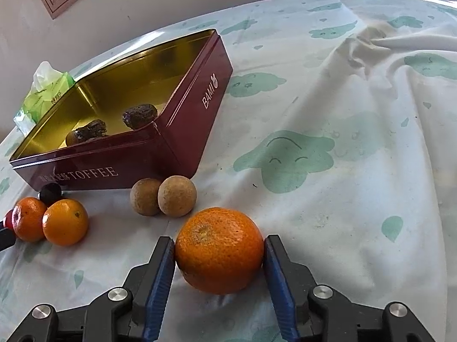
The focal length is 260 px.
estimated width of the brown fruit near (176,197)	23 mm
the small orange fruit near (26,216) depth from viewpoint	185 mm
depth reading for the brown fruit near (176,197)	151 mm
